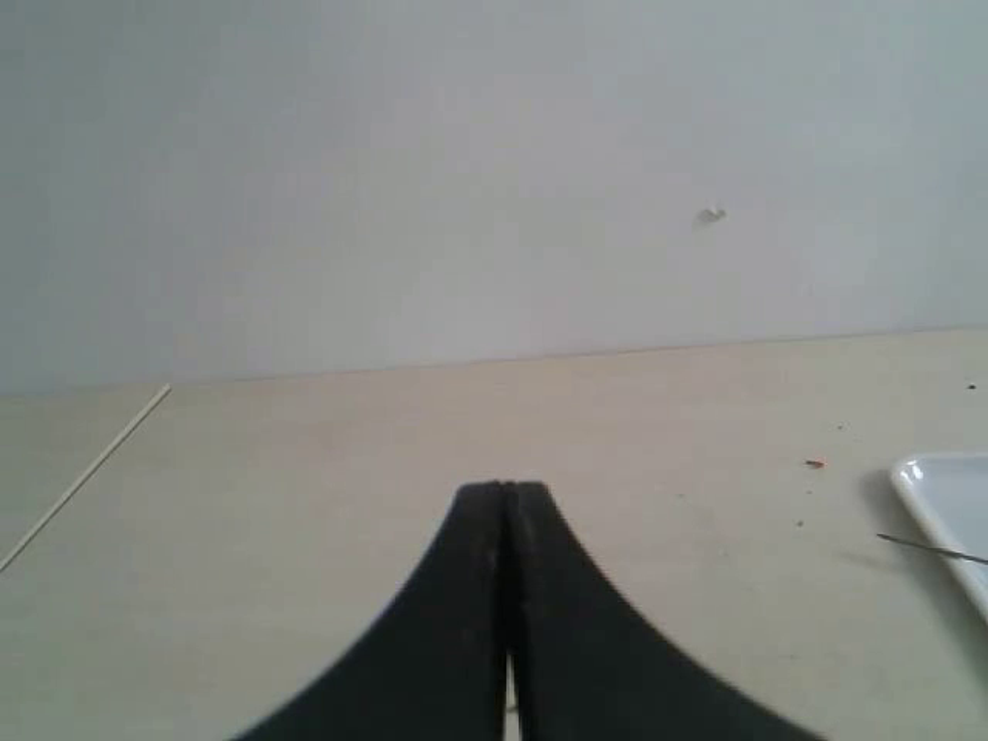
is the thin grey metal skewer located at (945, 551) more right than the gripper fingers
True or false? True.
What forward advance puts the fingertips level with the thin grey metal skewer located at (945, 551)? 247 millimetres.
